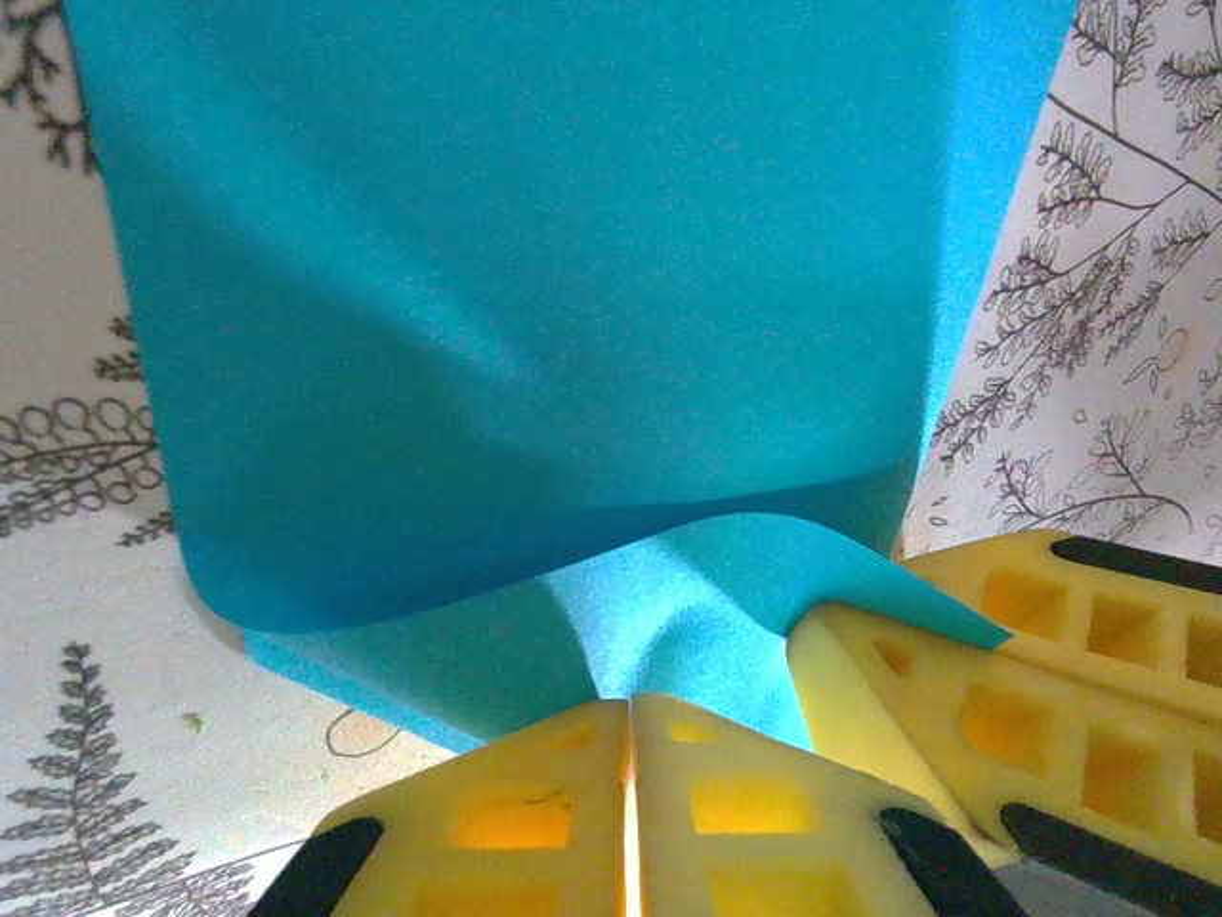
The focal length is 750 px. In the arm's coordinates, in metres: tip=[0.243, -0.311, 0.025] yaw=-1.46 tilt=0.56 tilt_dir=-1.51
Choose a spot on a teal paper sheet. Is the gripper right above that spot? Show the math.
Teal paper sheet: at (554, 310)
Spot straight below the gripper: (608, 704)
Offset right in the image ≈ -0.003 m
Offset up in the image ≈ 0.053 m
Image right, in the arm's axes = (cos(yaw), sin(yaw)) = (cos(-1.46), sin(-1.46)) = (0.111, -0.994)
Image up, in the arm's axes = (-sin(yaw), cos(yaw)) = (0.994, 0.111)
Move = offset right · image right + offset up · image up = -0.003 · (0.111, -0.994) + 0.053 · (0.994, 0.111) = (0.052, 0.009) m
New position = tip + move = (0.243, -0.311) + (0.052, 0.009) = (0.295, -0.302) m
Length of the move = √(0.052² + 0.009²) = 0.053 m
Lined up (within 0.02 m)? 0.053 ≥ 0.02, so no
